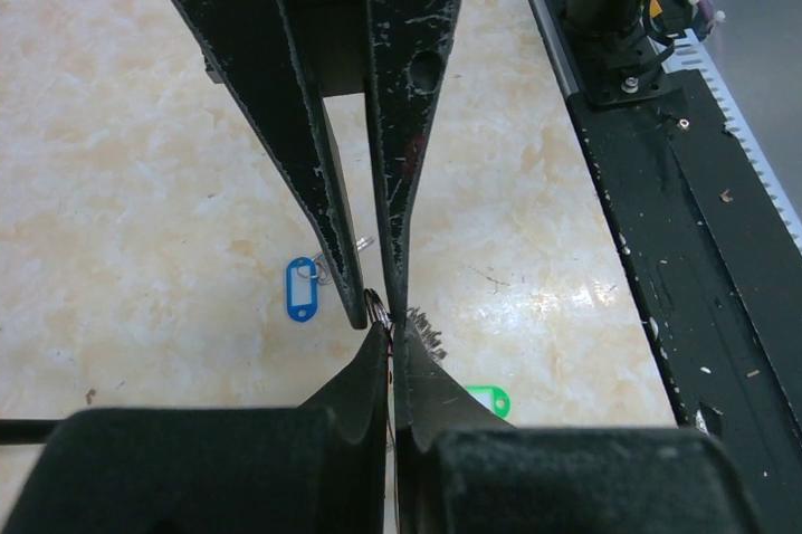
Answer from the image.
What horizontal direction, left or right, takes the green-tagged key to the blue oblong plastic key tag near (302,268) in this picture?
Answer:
left
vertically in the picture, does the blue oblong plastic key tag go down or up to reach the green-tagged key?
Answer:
down
